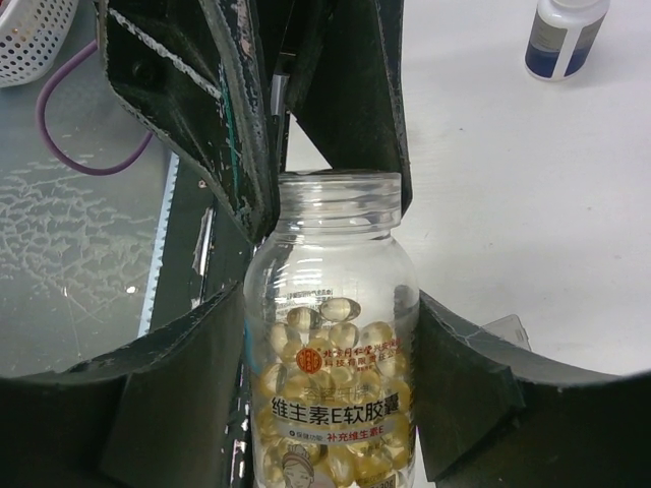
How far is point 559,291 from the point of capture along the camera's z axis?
0.996 ft

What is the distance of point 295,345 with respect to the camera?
0.10 metres

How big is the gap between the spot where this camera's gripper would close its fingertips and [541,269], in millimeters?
237

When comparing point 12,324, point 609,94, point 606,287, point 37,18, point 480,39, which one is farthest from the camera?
point 37,18

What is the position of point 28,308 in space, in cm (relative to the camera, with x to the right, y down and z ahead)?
(-32.9, 7.0, 43.6)

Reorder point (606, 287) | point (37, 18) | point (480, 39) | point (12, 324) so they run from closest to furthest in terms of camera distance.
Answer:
point (606, 287), point (480, 39), point (12, 324), point (37, 18)

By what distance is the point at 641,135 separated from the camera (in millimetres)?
326

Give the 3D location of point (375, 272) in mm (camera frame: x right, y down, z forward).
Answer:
(13, 7, 104)

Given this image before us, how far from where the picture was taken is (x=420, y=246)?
34.5 cm

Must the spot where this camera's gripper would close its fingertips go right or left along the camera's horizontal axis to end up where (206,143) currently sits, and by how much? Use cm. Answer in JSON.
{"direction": "left", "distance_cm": 3.2}

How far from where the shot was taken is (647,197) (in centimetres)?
30.9

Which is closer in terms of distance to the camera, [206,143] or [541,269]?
[206,143]

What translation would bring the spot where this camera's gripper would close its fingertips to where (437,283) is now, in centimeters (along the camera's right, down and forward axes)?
(9.5, 1.5, 18.1)

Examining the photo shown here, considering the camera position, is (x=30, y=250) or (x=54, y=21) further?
(x=54, y=21)

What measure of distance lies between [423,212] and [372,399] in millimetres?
270

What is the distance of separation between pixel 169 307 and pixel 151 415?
34.6cm

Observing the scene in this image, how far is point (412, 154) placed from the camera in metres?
0.38

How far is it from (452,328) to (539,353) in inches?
9.52

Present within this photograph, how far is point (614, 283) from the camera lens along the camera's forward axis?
29.5 centimetres

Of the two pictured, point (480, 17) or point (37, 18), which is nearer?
point (480, 17)

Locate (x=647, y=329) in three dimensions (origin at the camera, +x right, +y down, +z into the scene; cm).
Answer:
(23.0, 6.0, 28.0)

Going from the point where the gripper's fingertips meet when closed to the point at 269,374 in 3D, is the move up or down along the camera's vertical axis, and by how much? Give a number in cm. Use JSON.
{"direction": "down", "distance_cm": 1.9}

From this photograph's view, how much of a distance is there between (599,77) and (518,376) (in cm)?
39.8

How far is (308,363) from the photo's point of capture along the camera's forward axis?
4.04 inches

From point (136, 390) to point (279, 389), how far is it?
0.171ft

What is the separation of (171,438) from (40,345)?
44.1cm

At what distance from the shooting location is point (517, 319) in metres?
0.26
